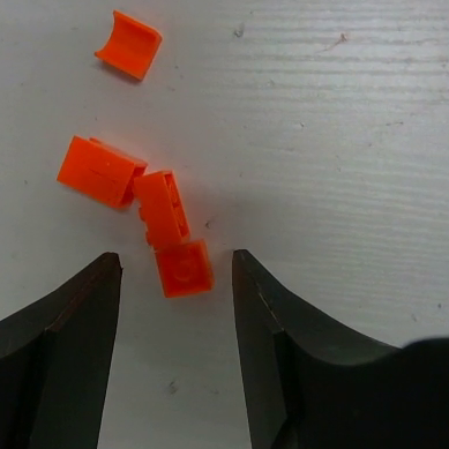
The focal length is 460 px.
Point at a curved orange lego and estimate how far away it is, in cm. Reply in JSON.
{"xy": [132, 47], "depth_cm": 14.9}
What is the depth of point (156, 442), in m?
0.168
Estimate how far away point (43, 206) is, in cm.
16.4
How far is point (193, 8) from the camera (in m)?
0.149
